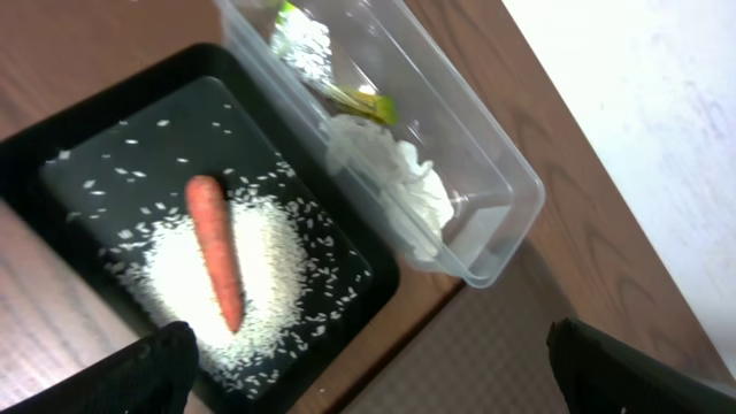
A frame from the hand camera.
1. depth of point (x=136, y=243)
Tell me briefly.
In this image, the depth of point (x=136, y=243) is roughly 295 millimetres.
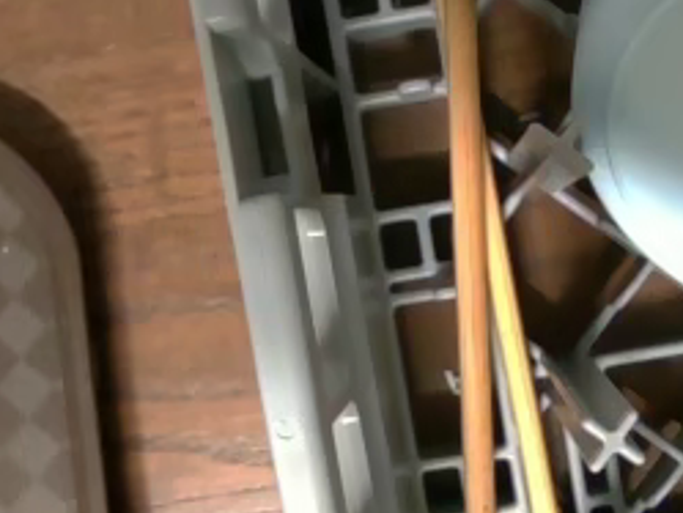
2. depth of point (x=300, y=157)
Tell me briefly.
In this image, the depth of point (x=300, y=157) is roughly 184 millimetres.
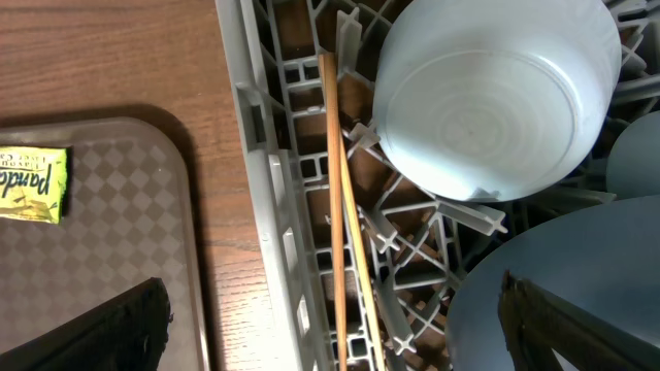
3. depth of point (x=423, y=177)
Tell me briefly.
In this image, the depth of point (x=423, y=177) is roughly 179 millimetres.
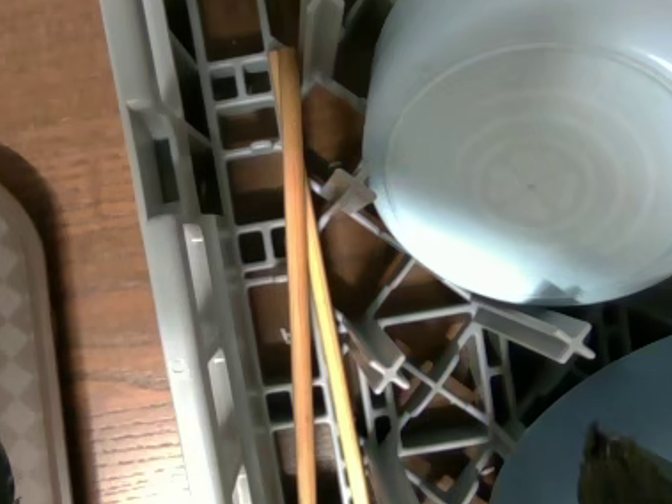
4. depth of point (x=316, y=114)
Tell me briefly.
In this image, the depth of point (x=316, y=114) is roughly 250 millimetres.
